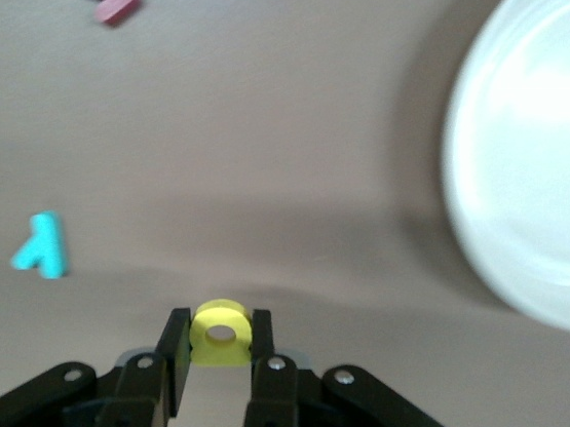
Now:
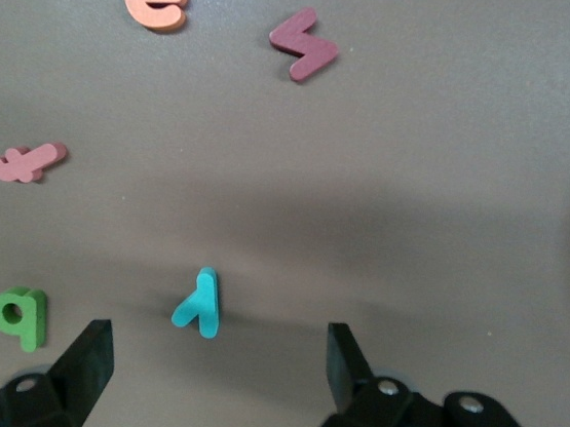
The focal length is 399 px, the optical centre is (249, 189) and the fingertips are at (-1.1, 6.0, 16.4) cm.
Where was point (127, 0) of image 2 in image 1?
out of view
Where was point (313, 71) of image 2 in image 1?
[117, 12]
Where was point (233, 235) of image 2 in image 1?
[68, 177]
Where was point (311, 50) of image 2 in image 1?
out of view
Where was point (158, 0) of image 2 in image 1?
out of view
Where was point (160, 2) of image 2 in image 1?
out of view
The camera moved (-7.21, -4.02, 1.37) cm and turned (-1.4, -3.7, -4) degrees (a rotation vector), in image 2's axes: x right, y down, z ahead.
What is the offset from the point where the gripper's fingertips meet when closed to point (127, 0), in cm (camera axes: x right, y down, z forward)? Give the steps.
Match in image 1: out of view, so can't triangulate
Depth ≈ 16.8 cm
Right of the camera = (x - centre x) · depth / focal length = (127 - 249) · 16.8 / 399 = -5.1 cm
Down from the camera = (y - centre y) · depth / focal length = (0 - 189) · 16.8 / 399 = -8.0 cm
From the fingertips = (right, down, depth) - fingertips = (-5.1, -8.0, 16.8) - (-1.1, 6.0, 16.4) = (-4.0, -14.0, 0.4) cm
If I closed now, would that point be between the fingertips? no
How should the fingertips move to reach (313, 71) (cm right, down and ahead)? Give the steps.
Match in image 1: (117, 12)
Lens distortion: small
With the camera's turn undone = (117, 12) rotated by (1.4, 3.7, 4) degrees = (156, -4)
Disparity in x = 156 - 313 = -157 px
Pixels from centre = 156 - 249 = -93 px
Depth = (focal length · move right - pixels from centre · move ahead) / disparity = (399 · (-7.21) - (-93) · 1.37) / (-157) = (-2876.79 - (-127.41)) / (-157) = -2749.38 / (-157) = 17.5 cm
Right of the camera = (x - centre x) · depth / focal length = (313 - 249) · 17.5 / 399 = 2.8 cm
Down from the camera = (y - centre y) · depth / focal length = (71 - 189) · 17.5 / 399 = -5.2 cm
From the fingertips = (right, down, depth) - fingertips = (2.8, -5.2, 17.5) - (-1.1, 6.0, 16.4) = (3.9, -11.2, 1.1) cm
If I closed now, would that point be between the fingertips? no
